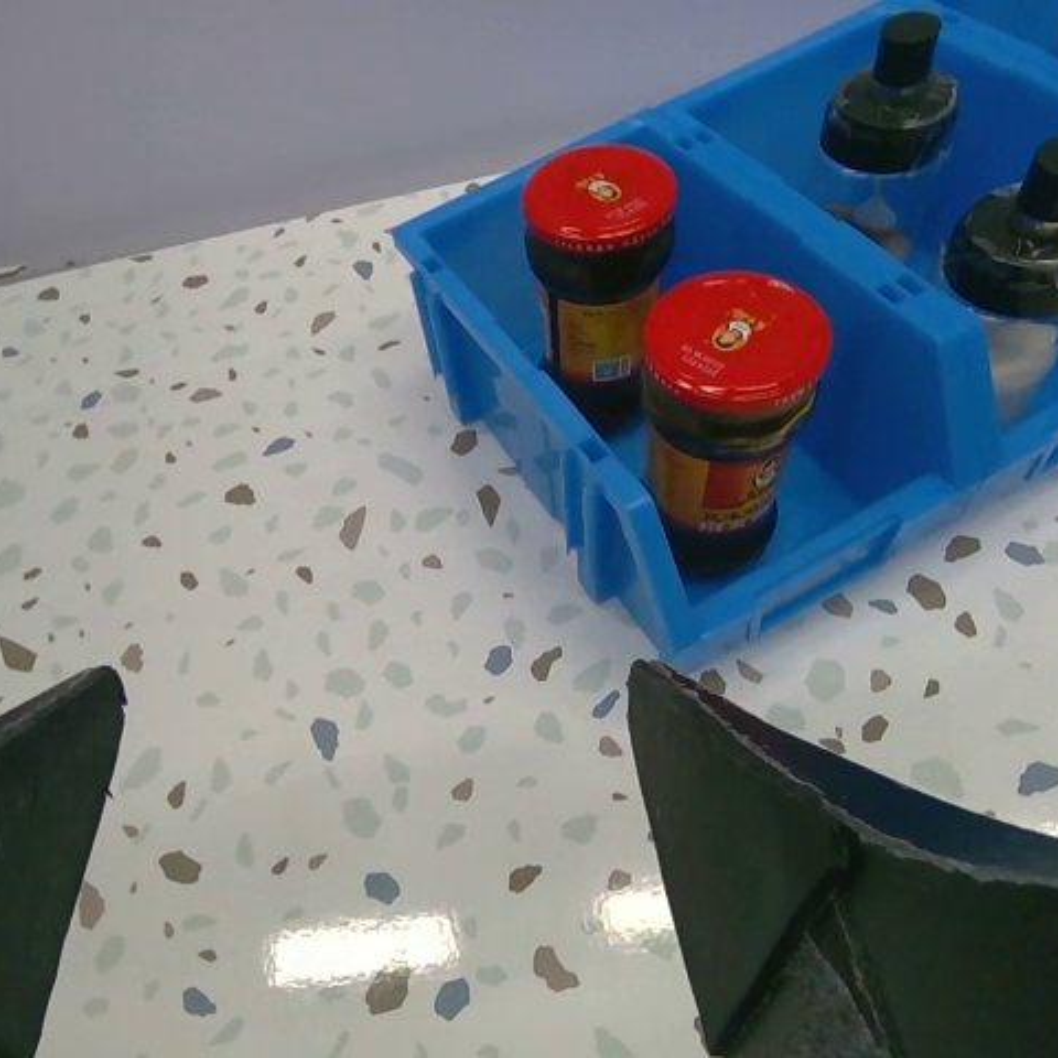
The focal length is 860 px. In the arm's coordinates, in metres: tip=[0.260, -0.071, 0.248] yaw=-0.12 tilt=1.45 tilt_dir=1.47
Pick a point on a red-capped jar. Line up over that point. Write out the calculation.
Red-capped jar: pixel (735, 340)
Going straight down, the gripper lands at: (509, 931)
Gap right in the picture ≈ 0.106 m
Gap up in the picture ≈ 0.167 m
Picture right, in the arm's axes = (cos(yaw), sin(yaw)) = (cos(-0.12), sin(-0.12)) = (0.993, -0.120)
Picture up, in the arm's axes = (-sin(yaw), cos(yaw)) = (0.120, 0.993)
Move = gap right * picture right + gap up * picture up = 0.106 * (0.993, -0.120) + 0.167 * (0.120, 0.993) = (0.125, 0.153) m
New position = tip + move = (0.260, -0.071) + (0.125, 0.153) = (0.385, 0.082) m
Length of the move = sqrt(0.125^2 + 0.153^2) = 0.198 m
Lined up already (within 0.02 m)? 0.198 >= 0.02, so no
